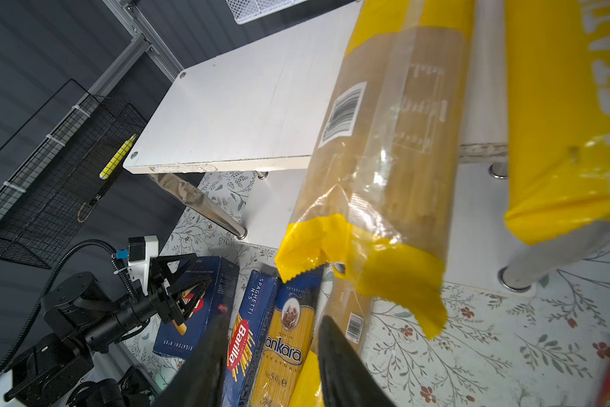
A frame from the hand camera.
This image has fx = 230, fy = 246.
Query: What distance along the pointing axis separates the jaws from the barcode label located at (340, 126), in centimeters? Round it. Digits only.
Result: 7
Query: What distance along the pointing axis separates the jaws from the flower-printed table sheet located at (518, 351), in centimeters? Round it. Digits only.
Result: 12
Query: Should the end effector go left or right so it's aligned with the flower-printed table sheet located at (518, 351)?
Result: right
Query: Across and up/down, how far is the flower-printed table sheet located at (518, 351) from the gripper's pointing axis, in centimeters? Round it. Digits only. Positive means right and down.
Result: (33, 22)
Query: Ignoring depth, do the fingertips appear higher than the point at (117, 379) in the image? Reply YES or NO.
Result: YES
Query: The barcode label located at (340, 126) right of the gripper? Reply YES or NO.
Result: YES
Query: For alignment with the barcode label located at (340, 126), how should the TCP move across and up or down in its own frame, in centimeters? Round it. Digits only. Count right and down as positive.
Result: (4, -6)
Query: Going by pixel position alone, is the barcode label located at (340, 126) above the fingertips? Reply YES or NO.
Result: YES
